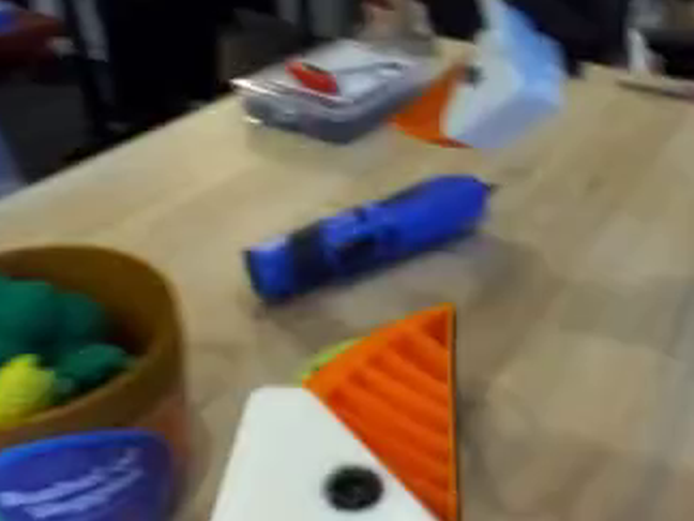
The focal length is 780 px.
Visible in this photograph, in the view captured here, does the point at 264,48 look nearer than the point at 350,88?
No

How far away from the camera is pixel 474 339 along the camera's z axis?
1.614 feet

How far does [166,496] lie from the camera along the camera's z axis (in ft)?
1.203

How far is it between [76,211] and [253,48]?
179.0 centimetres

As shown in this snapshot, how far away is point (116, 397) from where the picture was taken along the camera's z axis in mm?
320

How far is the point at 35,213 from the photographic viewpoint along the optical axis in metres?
0.665

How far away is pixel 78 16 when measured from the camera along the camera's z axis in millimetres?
2592

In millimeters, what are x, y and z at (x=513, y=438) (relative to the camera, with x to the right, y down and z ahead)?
(91, 97, 414)

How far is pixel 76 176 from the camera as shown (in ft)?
2.370

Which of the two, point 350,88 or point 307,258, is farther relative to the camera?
point 350,88

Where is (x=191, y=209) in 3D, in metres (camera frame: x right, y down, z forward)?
(-0.124, -0.041, 0.663)

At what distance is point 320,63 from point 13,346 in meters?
0.545

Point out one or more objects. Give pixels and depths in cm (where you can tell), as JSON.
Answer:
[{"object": "screwdriver", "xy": [367, 236], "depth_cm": 55.0}, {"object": "bucket", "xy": [16, 412], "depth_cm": 32.1}, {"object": "clear plastic box", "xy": [315, 112]}]

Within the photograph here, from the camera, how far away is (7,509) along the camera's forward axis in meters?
0.327

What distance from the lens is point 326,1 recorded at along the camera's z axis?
2777 millimetres

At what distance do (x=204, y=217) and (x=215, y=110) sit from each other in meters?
0.241

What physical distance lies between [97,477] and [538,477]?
20.9 centimetres

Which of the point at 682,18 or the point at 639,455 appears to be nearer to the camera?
the point at 639,455
